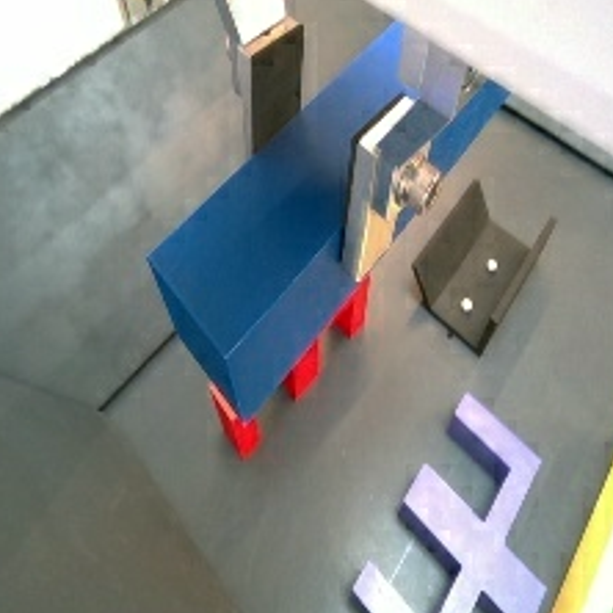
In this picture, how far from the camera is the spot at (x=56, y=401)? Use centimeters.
about 36.7 centimeters
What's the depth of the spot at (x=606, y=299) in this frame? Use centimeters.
about 45.0 centimeters
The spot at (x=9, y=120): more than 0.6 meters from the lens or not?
nope
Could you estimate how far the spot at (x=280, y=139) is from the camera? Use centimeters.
about 17.0 centimeters
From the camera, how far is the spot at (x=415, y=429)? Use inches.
about 15.6 inches
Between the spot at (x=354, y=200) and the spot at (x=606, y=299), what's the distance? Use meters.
about 0.427 meters
